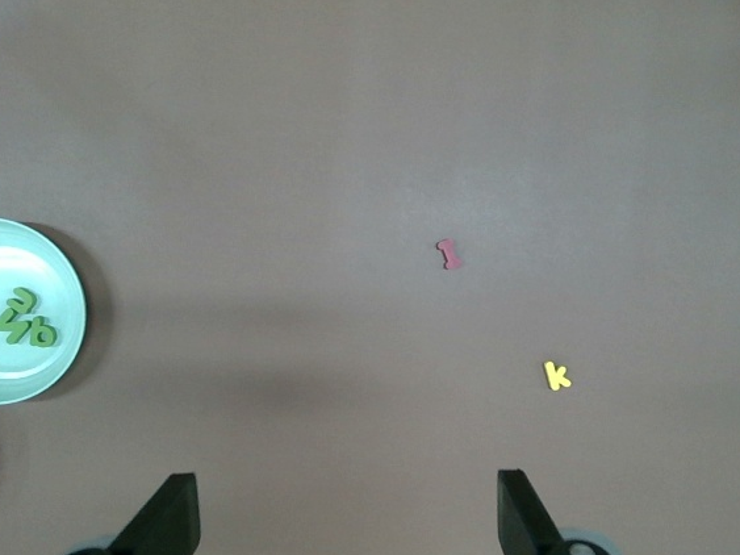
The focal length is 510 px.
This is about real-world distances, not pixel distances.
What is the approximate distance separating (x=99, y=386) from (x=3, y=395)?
91 millimetres

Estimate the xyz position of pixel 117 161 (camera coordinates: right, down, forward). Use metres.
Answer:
(-0.272, -0.126, 0.557)

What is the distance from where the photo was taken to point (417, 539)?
58.2cm

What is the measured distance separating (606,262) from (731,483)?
0.305 m

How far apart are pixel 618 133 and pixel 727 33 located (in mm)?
160

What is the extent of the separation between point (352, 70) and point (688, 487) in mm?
611

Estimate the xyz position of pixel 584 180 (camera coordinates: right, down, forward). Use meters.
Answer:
(0.237, -0.107, 0.557)

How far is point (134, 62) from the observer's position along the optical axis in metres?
0.553

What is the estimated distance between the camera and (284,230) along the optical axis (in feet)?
1.833

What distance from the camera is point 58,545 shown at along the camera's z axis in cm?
58.1

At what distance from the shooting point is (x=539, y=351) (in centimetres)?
56.8

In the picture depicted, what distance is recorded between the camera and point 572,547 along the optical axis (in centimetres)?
10.3

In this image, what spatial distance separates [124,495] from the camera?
1.905ft

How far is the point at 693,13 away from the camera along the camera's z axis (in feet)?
1.799

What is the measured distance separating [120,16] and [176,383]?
401 millimetres

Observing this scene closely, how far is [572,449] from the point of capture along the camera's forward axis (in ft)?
1.881

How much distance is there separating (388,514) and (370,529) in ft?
0.091

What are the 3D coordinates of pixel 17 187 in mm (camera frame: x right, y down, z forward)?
(-383, -98, 562)
